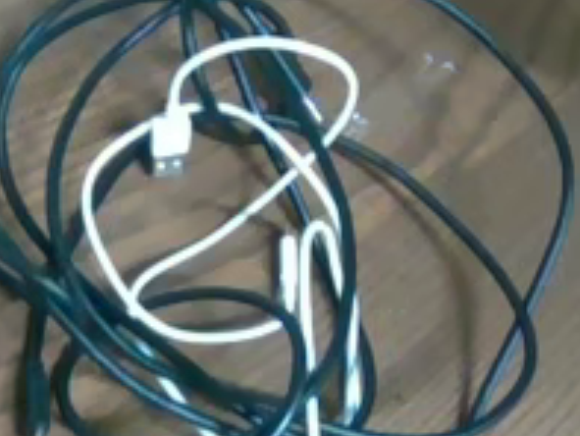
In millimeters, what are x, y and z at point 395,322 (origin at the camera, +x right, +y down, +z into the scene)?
(39, 41, 384)

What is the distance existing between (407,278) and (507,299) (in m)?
0.048

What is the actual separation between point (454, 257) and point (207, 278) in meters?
0.117

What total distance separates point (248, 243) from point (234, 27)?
101 millimetres

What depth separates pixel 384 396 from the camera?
36.4 cm

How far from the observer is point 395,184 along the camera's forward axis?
422mm

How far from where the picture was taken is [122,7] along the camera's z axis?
15.61 inches

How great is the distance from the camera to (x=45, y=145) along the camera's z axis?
0.349m

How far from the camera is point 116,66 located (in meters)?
0.383

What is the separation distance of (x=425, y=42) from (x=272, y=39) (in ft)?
0.323

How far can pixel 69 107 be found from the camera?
0.358 meters

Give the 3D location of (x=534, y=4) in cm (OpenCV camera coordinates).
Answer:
(12.3, -11.0, 53.2)

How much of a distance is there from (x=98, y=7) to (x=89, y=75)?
35 mm

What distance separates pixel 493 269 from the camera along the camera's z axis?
1.370ft

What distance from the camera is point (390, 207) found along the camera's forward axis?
0.413 metres

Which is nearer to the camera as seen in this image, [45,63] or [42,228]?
[42,228]

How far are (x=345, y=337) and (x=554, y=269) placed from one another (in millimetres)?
128

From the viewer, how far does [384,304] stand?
0.386 metres

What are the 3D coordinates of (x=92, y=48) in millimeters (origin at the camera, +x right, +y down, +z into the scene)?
(-80, -68, 382)
